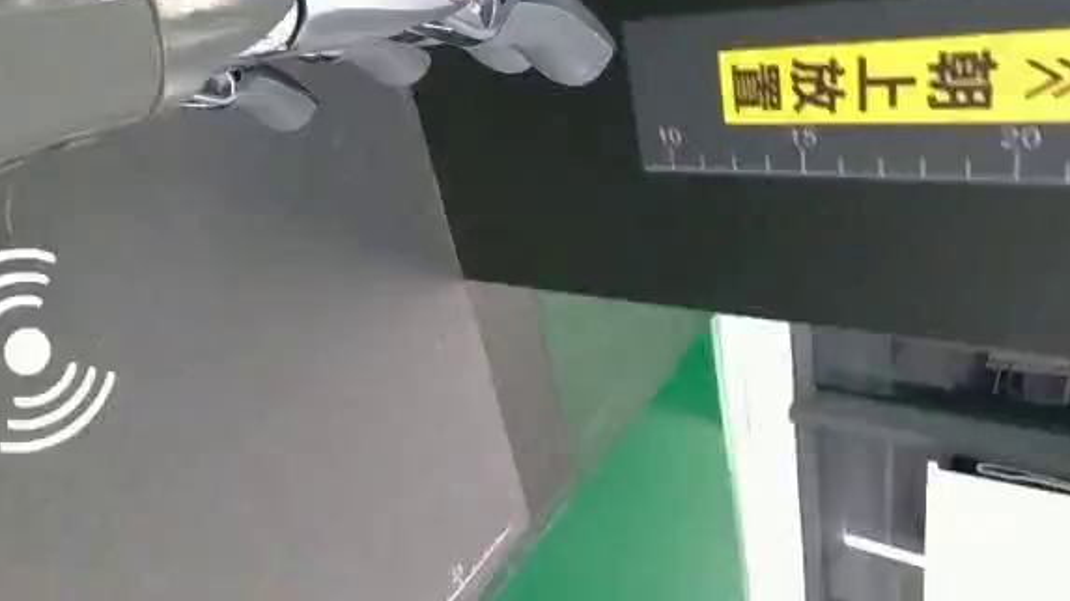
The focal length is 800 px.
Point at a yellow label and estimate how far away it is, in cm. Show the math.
Pixel: (1044, 73)
Edge pixels: (941, 36), (942, 124)
Apparent size = √((942 − 941)² + (124 − 36)²) = 88 px
Physical size ≈ 2.1 cm
Depth = focal length × physical size ÷ apparent size = 800 × 2.1 ÷ 88 = 19.1 cm
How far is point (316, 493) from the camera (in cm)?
28.9
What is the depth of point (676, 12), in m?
0.23
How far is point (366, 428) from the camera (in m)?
0.31
